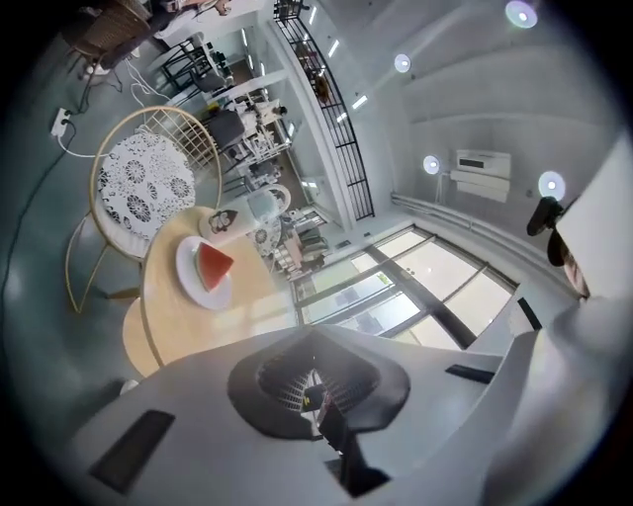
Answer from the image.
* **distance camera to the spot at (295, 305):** 3.40 metres
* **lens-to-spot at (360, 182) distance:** 4.43 metres
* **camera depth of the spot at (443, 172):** 2.94 metres
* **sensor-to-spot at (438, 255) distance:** 3.11 metres
